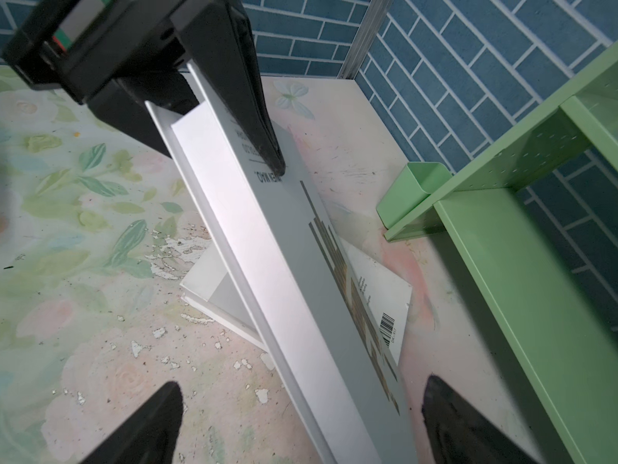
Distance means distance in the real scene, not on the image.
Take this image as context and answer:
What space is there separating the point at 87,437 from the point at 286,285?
0.26m

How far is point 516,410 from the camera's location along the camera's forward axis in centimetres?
40.7

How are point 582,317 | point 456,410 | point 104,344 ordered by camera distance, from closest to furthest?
point 456,410, point 104,344, point 582,317

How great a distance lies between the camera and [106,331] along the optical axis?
258 mm

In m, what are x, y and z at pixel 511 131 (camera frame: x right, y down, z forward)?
(0.208, -0.097, 0.285)

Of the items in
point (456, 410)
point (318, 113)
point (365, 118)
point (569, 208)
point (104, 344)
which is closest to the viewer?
point (456, 410)

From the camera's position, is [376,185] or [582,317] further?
[376,185]

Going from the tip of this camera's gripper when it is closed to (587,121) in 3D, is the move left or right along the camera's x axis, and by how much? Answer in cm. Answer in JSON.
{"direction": "right", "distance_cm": 24.2}

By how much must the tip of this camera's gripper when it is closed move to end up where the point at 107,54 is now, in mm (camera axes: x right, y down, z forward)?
(-71, -117, 6)

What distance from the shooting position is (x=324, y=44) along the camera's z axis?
64.8 cm

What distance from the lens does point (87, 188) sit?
1.047 feet

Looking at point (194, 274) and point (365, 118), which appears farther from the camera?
point (365, 118)

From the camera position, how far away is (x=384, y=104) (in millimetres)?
682

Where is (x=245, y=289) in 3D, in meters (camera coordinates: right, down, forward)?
(-0.028, 0.024, 0.114)

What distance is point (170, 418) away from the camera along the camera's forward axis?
0.08 metres

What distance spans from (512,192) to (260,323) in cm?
50.1

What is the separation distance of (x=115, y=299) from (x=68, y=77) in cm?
24.4

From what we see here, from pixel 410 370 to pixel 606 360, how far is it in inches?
9.30

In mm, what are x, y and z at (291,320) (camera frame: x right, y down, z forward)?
(-8, 37, 116)

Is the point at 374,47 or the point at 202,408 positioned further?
the point at 374,47

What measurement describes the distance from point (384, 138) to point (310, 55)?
0.26 metres

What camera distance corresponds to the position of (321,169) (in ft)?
1.62

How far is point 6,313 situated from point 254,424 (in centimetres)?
26.4

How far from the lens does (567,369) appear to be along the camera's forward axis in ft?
1.00

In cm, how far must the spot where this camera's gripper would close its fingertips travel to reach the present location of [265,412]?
23.2

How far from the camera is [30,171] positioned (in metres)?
0.30

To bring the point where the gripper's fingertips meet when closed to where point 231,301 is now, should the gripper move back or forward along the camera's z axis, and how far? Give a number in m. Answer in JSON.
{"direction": "forward", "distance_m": 0.186}
